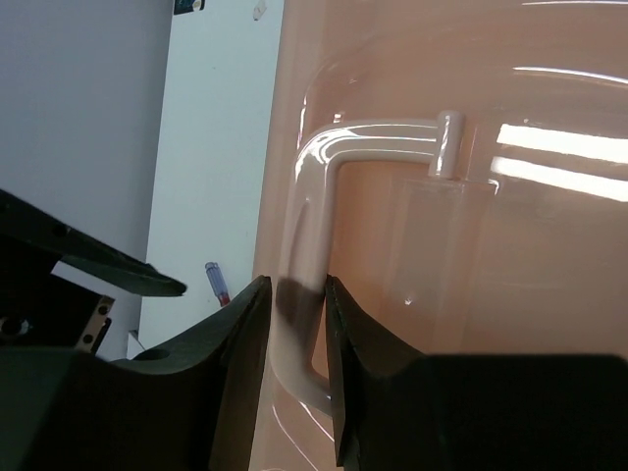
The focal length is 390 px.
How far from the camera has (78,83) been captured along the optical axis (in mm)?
652

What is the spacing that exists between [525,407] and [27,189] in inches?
31.68

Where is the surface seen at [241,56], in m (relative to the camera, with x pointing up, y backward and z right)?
(0.264, -0.546, -0.103)

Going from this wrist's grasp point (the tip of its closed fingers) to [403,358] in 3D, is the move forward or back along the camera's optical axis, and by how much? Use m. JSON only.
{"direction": "back", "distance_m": 0.076}

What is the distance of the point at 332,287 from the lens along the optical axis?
0.429 feet

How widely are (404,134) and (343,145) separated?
22mm

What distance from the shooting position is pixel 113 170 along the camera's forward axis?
2.408ft

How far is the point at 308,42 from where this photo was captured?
45.3cm

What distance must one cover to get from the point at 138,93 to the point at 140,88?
0.033ft

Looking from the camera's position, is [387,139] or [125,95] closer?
[387,139]

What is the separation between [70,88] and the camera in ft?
2.119

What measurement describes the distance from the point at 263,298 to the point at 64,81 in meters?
0.711

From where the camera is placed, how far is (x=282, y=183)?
1.618 ft

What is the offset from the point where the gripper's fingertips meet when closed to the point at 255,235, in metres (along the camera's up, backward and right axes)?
(0.025, -0.385, -0.075)

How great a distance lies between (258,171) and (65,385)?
1.671 ft

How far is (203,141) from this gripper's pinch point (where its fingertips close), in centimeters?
53.5

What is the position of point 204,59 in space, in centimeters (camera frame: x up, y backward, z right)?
(29.4, -61.5, -17.7)

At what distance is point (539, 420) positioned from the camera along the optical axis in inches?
1.19

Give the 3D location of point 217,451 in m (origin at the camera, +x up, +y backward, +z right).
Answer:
(-0.040, -0.073, -0.019)

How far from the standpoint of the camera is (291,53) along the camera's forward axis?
473mm

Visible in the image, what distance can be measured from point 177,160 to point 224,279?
0.819ft

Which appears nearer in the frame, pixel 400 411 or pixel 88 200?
pixel 400 411

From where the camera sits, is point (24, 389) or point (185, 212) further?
point (185, 212)

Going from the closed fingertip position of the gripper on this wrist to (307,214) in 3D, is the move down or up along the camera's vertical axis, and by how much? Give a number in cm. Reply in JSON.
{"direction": "up", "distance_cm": 2.6}

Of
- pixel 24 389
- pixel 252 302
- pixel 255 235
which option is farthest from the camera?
pixel 255 235

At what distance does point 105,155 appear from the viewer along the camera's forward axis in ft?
2.350

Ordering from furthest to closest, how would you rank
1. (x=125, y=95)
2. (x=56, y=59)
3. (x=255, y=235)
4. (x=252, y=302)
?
(x=125, y=95) → (x=56, y=59) → (x=255, y=235) → (x=252, y=302)
